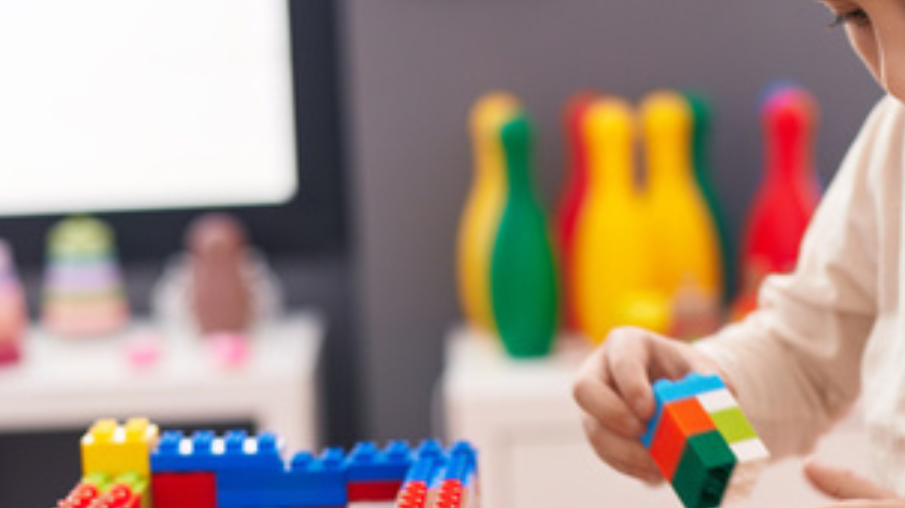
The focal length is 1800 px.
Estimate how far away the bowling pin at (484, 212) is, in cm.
208.4
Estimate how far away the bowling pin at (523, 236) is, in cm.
201.2
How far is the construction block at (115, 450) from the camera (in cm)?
89.5
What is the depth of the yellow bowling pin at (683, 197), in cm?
203.9
